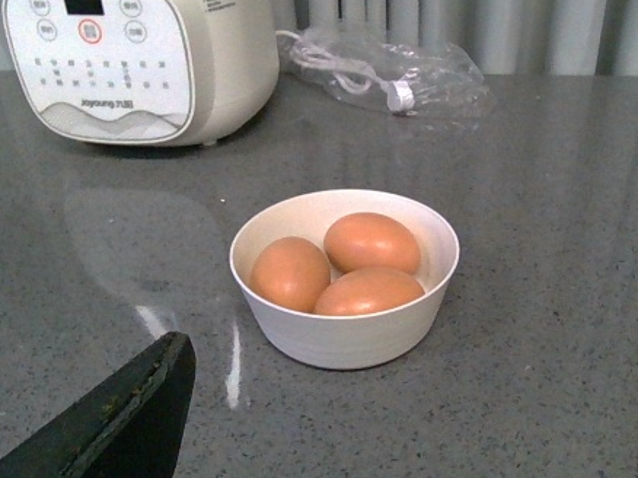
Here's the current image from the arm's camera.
Q: For the spot at (56, 471) and the spot at (112, 28), whose distance to the camera is larger?
A: the spot at (112, 28)
Q: I'd like to know the distance between the spot at (69, 372) and the spot at (242, 166). (in cm) Spell it out.
A: twenty-four centimetres
Q: Depth reading at the spot at (242, 166), in cm? Spell it out.
A: fifty centimetres
Q: is the spot at (220, 430) more distant from the lens than the spot at (99, 2)
Yes or no?
A: no
Q: What distance is there between the spot at (220, 430) and the spot at (296, 376), in cm? Spell it out.
A: four centimetres
Q: what depth is the spot at (69, 372) at
(in cm) Spell it out.
A: thirty centimetres
Q: Distance of the spot at (296, 376) from the lens, in cm? Spell it out.
A: twenty-nine centimetres
Q: Report the point-to-point distance between the spot at (56, 471) and the spot at (112, 28). (in cm) Spell it out.
A: forty-three centimetres
